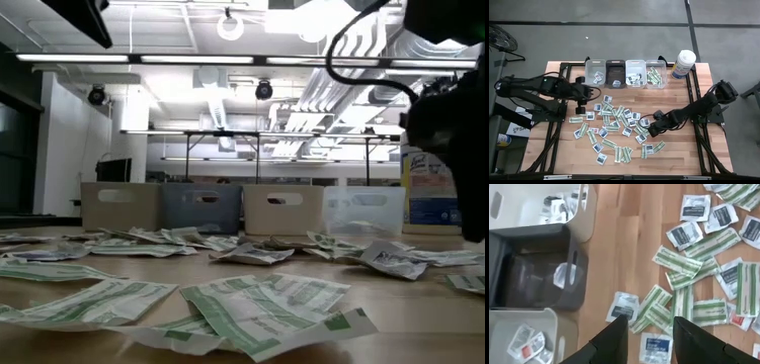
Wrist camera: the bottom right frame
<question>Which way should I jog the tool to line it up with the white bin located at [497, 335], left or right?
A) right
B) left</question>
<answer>B) left</answer>
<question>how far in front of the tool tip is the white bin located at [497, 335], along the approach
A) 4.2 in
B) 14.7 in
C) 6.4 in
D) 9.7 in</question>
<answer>D) 9.7 in</answer>
